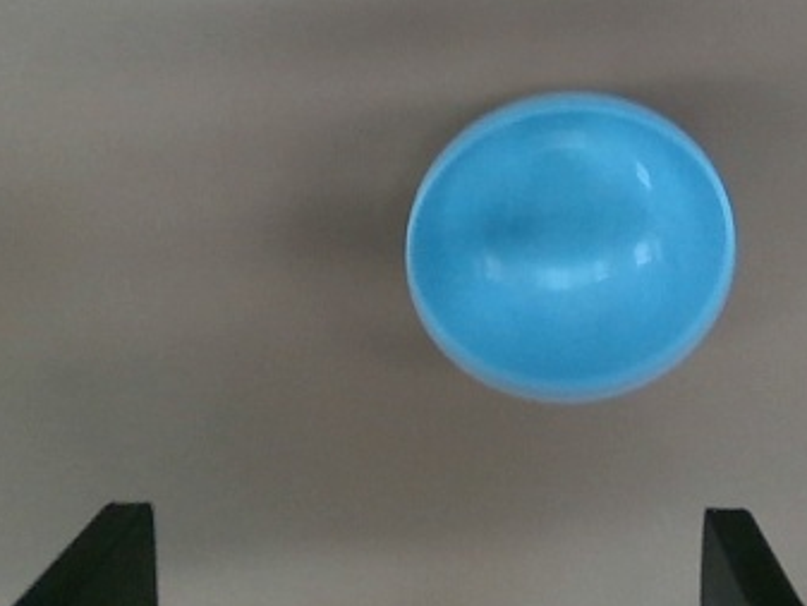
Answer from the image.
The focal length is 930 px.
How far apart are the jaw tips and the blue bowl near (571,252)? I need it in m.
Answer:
Distance is 0.261 meters.
